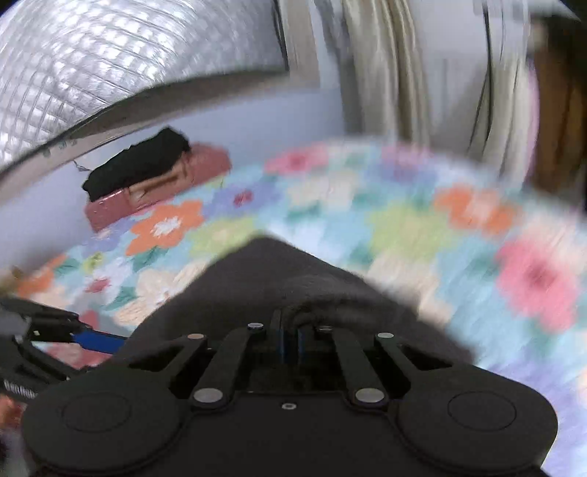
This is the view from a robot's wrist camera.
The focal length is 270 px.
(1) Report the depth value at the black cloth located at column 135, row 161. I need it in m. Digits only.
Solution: 0.639
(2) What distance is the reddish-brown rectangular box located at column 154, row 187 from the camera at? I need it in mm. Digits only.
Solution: 646
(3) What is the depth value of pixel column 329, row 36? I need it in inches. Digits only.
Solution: 37.9
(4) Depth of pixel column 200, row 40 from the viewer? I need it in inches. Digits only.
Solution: 26.2
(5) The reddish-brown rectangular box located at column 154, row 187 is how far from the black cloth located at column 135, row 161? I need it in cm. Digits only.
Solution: 10.4
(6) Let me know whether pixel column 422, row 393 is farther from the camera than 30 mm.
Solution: Yes.
